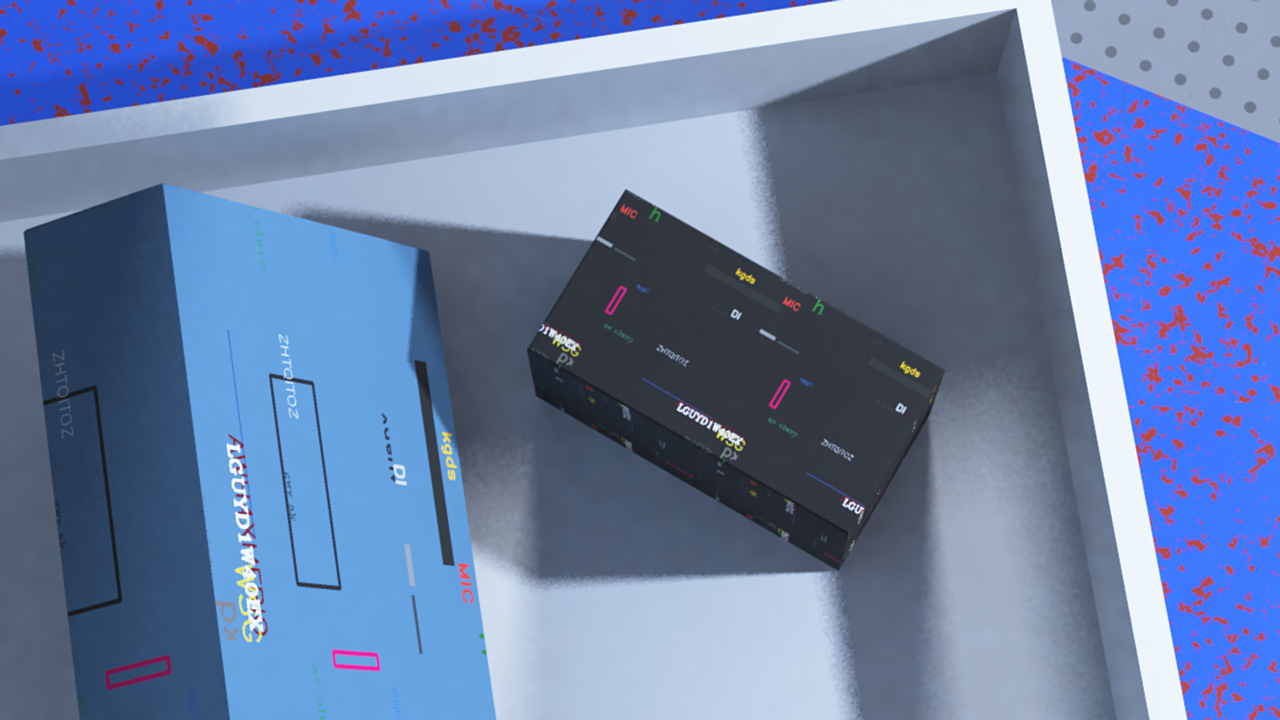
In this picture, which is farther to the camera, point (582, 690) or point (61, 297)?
point (582, 690)

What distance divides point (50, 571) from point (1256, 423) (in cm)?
42.5

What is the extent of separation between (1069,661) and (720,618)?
0.398 feet

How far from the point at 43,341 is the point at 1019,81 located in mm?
345

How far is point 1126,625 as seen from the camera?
1.10 metres

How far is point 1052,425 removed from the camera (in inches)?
46.34

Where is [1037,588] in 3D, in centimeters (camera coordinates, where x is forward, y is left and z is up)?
(116.4, -13.8, -7.9)

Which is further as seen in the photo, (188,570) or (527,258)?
(527,258)

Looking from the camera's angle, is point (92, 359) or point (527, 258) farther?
point (527, 258)

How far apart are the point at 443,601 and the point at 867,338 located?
0.17 meters

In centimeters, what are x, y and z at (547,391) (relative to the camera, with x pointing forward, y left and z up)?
(116.0, 3.2, -1.1)

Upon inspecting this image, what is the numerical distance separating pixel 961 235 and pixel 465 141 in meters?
0.18

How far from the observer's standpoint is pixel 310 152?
3.850 ft

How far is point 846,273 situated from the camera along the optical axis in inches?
46.86

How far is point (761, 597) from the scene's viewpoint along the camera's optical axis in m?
1.17

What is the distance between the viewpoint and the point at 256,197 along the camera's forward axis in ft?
3.93

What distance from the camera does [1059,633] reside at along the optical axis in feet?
3.81

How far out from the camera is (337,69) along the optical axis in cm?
121.2

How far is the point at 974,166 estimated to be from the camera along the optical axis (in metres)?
1.20

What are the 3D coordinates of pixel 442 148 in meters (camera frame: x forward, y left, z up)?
(1.193, 0.070, 0.075)

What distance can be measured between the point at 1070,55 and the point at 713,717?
3.114 feet
